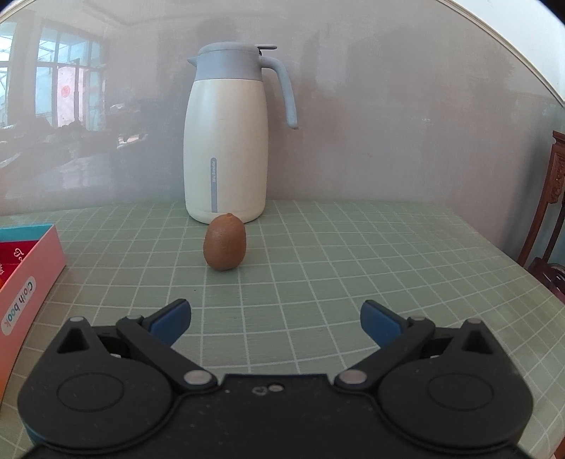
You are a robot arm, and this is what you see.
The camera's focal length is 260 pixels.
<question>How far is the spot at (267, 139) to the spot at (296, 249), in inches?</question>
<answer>6.5</answer>
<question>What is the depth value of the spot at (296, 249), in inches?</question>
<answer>13.1</answer>
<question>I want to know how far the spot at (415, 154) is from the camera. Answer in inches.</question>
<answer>19.6</answer>
